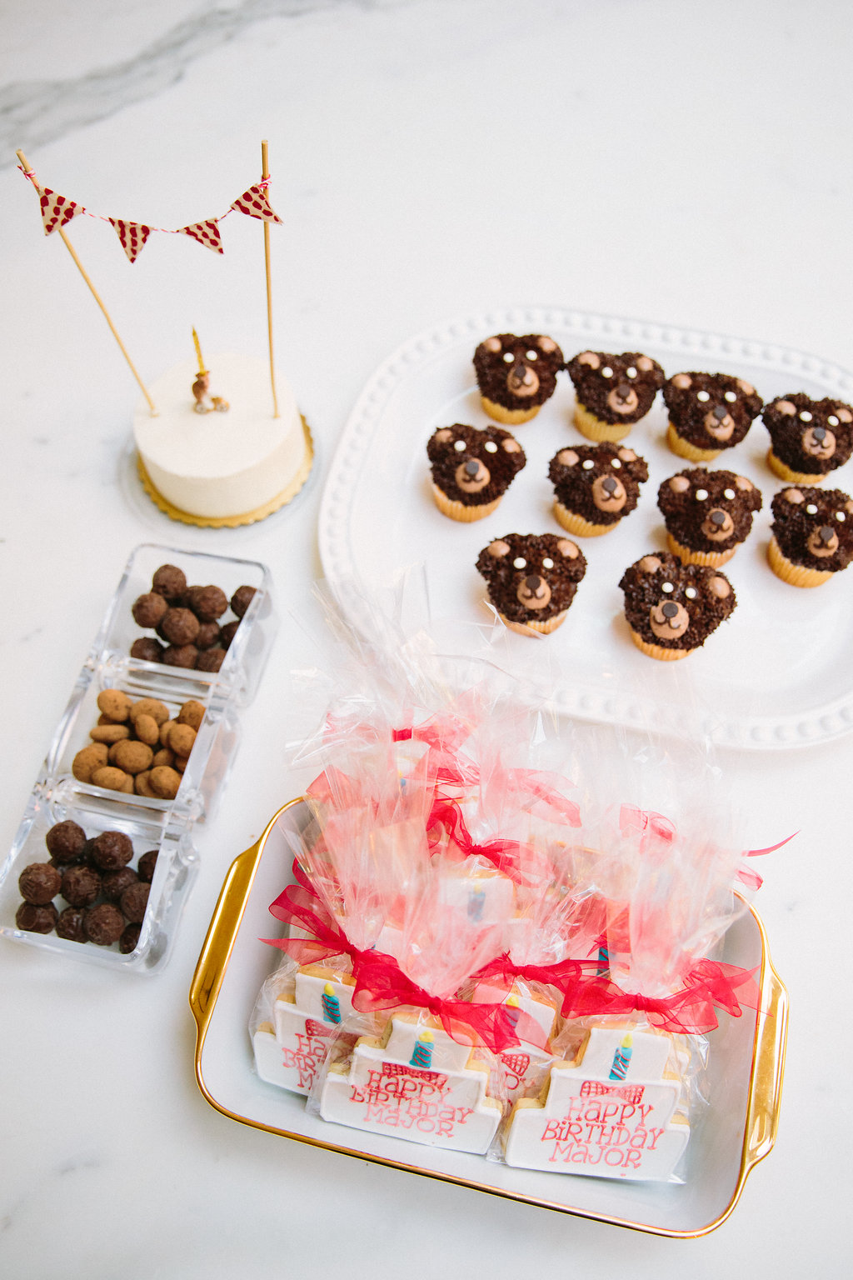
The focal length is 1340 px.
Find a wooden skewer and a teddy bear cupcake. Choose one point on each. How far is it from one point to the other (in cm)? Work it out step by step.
Wooden skewer: at (269, 277), depth: about 87.3 cm
Teddy bear cupcake: at (531, 579), depth: about 90.2 cm
Difference across the image: about 26.1 cm
Depth difference = 90.2 - 87.3 = 2.9 cm
Straight-line distance = sqrt(difference across the image^2 + depth difference^2) = sqrt(26.1^2 + 2.9^2) = 26.3 cm
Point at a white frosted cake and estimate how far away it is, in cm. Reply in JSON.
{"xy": [222, 442], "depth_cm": 94.0}
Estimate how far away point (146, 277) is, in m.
1.083
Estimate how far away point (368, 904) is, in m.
0.730
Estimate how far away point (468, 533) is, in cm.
98.3
